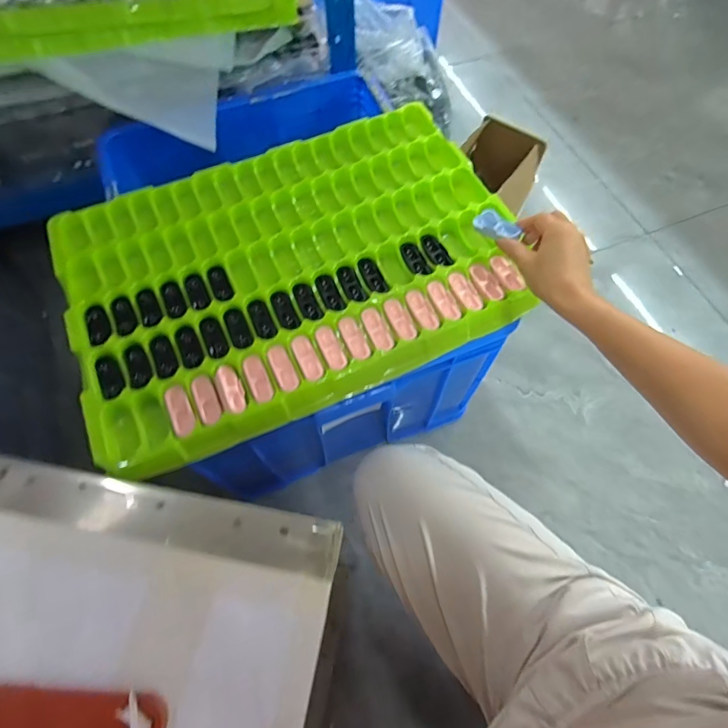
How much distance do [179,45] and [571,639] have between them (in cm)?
91.2

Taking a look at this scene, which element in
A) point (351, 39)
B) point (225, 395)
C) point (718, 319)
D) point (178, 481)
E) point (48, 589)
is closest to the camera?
point (48, 589)

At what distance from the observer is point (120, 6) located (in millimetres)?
620

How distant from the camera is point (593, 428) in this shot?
86.5 cm

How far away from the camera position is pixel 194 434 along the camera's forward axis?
1.545 ft

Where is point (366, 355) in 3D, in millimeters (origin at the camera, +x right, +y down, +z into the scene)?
(3, -11, 526)

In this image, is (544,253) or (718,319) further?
(718,319)

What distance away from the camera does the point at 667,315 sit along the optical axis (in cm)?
106.0

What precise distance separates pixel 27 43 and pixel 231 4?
0.286m

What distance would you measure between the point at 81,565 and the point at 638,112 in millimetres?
1791

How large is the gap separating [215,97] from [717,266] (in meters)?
1.206

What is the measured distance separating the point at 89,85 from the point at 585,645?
93.9 centimetres

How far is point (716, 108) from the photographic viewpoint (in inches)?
53.75

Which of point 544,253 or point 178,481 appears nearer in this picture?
point 544,253

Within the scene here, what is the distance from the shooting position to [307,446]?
73.0cm

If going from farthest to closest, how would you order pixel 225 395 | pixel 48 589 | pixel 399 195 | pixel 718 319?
pixel 718 319 > pixel 399 195 > pixel 225 395 > pixel 48 589

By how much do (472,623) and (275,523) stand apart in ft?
0.926

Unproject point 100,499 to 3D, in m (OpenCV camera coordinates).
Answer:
(-0.192, 0.099, 0.316)

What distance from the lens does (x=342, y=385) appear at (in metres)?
0.513

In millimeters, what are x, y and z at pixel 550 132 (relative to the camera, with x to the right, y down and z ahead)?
(556, -688, 1292)

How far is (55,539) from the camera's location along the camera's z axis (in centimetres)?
31.1

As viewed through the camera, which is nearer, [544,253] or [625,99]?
[544,253]

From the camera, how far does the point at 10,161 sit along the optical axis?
0.779m
